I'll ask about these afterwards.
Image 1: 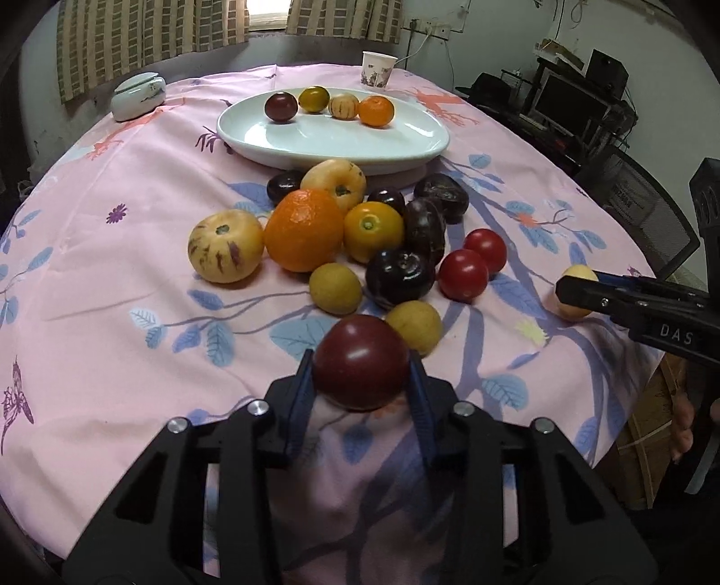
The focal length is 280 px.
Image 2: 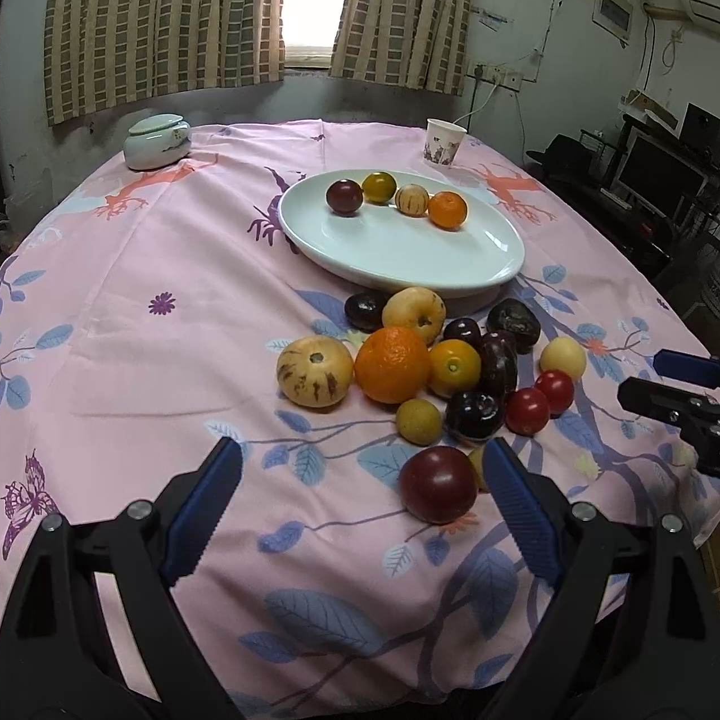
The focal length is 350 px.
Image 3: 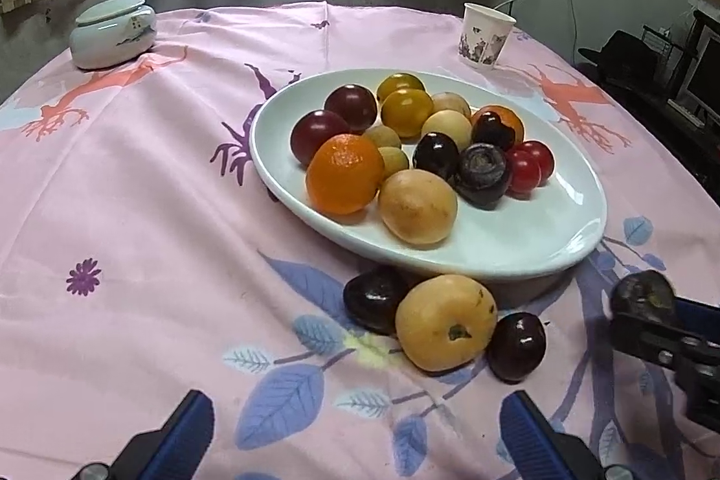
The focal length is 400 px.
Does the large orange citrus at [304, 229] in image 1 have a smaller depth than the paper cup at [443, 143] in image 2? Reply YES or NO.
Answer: YES
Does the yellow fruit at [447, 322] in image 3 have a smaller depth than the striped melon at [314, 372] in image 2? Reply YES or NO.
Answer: YES
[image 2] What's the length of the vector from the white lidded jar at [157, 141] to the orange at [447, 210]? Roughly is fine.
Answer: 50 centimeters
